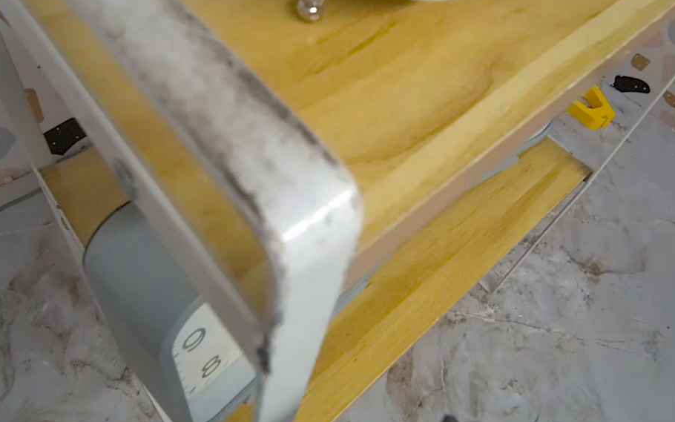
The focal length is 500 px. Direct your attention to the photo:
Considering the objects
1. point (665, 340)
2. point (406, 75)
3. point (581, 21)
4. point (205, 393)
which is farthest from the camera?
point (665, 340)

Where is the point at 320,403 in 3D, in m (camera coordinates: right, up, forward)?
(-0.009, -0.081, 0.233)

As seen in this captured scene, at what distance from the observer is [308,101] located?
0.090 metres

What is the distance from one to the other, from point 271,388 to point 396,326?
7.63 inches

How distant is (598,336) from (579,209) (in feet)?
0.436

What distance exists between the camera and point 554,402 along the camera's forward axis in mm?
425

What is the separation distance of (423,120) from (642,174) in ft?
1.956

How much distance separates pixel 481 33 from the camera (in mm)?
109

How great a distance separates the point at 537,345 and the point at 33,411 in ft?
1.307

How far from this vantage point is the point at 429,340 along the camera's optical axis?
43.6cm

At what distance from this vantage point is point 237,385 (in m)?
0.196

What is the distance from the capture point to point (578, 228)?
0.529 metres

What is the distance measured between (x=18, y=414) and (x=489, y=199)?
1.145 feet

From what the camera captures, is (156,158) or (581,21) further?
(581,21)

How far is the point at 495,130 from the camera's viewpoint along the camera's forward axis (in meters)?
0.094

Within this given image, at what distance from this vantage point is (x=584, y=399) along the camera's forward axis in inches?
17.00

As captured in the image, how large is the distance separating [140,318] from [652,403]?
1.473 feet

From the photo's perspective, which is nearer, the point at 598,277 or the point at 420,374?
the point at 420,374

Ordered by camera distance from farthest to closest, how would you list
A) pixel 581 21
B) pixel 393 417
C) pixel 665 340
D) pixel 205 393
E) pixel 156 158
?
pixel 665 340
pixel 393 417
pixel 205 393
pixel 581 21
pixel 156 158

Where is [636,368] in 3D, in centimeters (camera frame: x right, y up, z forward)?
(25.4, -12.4, 45.4)

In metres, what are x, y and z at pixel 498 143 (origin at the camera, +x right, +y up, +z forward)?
(0.029, 0.012, 0.093)

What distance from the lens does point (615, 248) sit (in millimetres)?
522

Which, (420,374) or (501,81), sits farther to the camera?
(420,374)
